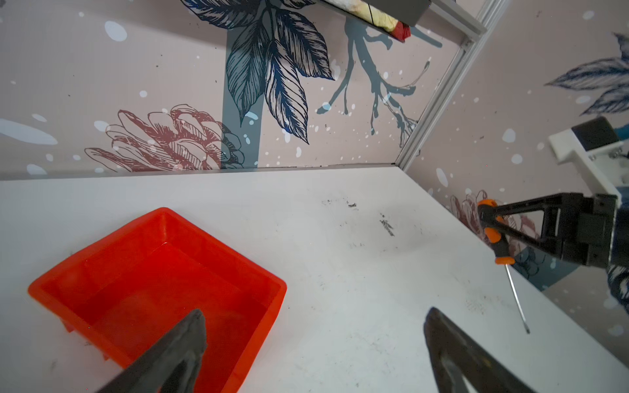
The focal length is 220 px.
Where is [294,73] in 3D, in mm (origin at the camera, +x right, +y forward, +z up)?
(-41, 479, 240)

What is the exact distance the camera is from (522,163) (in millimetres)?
570

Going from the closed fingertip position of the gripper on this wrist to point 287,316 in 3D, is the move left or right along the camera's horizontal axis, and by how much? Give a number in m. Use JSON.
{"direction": "left", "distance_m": 0.034}

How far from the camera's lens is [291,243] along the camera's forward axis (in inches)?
15.41

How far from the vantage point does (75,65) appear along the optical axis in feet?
1.034

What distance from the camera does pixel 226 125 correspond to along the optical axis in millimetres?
471

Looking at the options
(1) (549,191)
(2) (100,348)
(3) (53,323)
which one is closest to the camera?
(2) (100,348)

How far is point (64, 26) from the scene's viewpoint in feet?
0.955

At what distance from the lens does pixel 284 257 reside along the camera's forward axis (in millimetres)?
364

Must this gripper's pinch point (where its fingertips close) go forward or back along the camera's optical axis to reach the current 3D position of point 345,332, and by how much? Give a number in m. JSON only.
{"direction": "forward", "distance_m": 0.211}

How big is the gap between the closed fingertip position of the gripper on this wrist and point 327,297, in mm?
262

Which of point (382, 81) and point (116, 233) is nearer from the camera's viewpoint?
point (116, 233)

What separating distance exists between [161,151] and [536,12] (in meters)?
0.899

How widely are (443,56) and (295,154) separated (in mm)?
510

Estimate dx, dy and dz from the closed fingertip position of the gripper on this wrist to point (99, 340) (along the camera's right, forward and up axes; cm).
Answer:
(-17.2, 8.4, -6.1)

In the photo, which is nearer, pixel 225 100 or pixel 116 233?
pixel 116 233

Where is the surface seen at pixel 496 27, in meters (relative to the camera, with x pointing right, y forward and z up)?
(0.493, 0.592, 0.412)

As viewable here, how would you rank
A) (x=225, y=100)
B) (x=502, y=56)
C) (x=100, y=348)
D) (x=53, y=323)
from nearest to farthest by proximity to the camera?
(x=100, y=348) < (x=53, y=323) < (x=225, y=100) < (x=502, y=56)

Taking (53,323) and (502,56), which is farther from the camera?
(502,56)

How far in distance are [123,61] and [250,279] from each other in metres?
0.364

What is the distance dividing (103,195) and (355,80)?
0.556 metres

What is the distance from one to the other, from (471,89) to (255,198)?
2.257 ft

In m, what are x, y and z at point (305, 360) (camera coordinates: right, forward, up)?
(-0.009, 0.265, -0.189)

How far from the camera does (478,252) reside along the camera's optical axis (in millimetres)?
555

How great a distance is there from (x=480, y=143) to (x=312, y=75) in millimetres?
525

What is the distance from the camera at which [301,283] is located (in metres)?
0.340

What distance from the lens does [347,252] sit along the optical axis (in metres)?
0.415
